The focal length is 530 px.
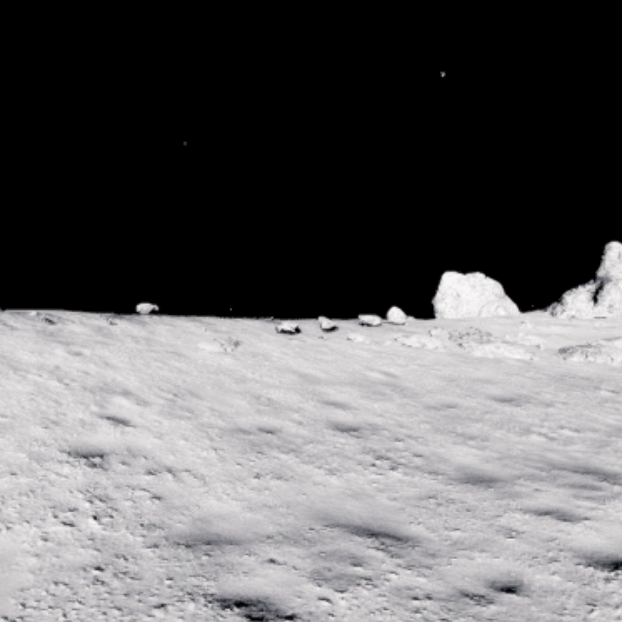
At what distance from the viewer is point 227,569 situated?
4540 mm

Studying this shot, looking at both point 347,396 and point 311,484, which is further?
point 347,396

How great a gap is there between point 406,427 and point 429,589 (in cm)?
466

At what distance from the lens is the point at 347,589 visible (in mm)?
4439

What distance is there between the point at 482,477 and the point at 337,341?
24.5ft

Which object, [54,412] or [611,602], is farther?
[54,412]

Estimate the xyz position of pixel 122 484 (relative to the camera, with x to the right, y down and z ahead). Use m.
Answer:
(-2.17, 2.02, 5.83)

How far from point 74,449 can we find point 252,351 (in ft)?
21.4

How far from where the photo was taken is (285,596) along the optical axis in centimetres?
423

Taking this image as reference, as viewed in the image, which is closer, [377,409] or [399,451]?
[399,451]

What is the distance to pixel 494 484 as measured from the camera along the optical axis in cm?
732

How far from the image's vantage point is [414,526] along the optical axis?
588cm

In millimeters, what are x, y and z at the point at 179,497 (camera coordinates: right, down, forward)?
(-1504, 2145, 5804)

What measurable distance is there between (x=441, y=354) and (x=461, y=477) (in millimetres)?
6814

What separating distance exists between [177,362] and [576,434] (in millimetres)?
7634

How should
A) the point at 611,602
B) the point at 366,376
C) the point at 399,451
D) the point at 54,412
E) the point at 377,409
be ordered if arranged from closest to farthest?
the point at 611,602 → the point at 54,412 → the point at 399,451 → the point at 377,409 → the point at 366,376

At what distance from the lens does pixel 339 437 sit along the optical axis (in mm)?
8393

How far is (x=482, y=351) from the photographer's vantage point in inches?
569

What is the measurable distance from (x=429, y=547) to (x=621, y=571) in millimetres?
1779

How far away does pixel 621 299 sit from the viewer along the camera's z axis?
61.7ft

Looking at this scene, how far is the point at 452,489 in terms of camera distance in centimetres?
706

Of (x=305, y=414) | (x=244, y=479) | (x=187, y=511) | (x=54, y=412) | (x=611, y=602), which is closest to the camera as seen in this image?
(x=611, y=602)

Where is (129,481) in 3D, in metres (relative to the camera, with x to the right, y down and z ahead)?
(-2.13, 2.01, 5.93)
